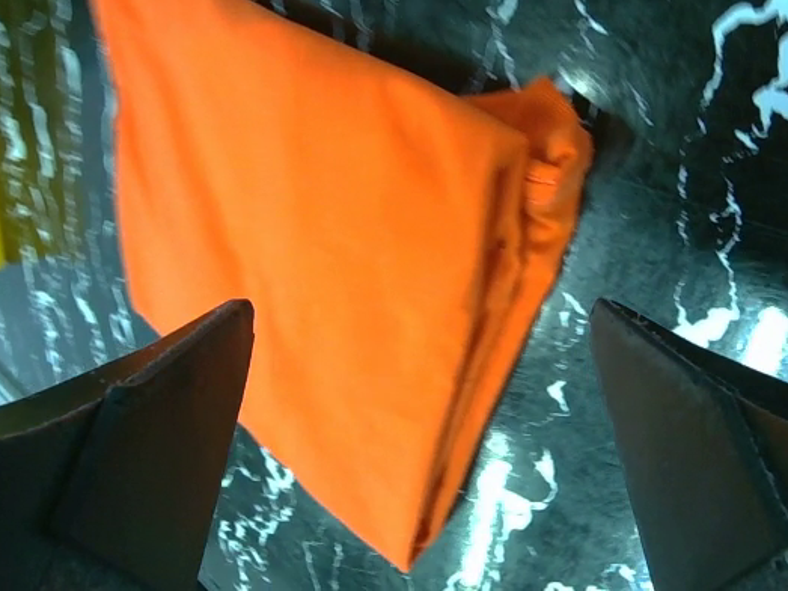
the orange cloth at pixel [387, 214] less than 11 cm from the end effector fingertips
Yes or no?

Yes.

